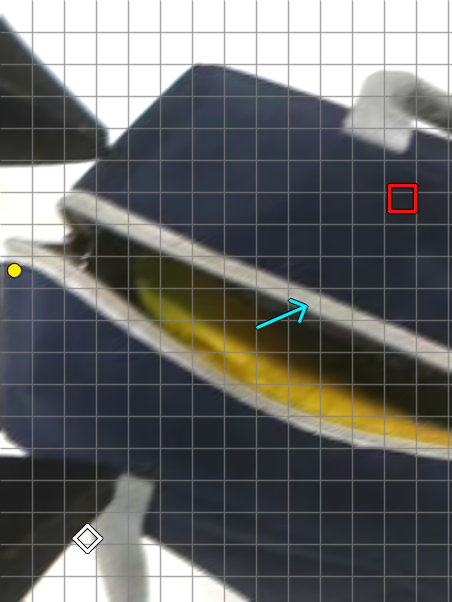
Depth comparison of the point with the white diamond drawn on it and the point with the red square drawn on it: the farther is the point with the white diamond drawn on it.
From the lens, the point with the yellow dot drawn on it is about 22.8 cm away.
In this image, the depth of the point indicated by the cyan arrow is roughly 23.3 cm.
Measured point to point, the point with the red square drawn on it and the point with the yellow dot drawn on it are 11.6 cm apart.
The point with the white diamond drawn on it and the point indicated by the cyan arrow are 21.3 cm apart.
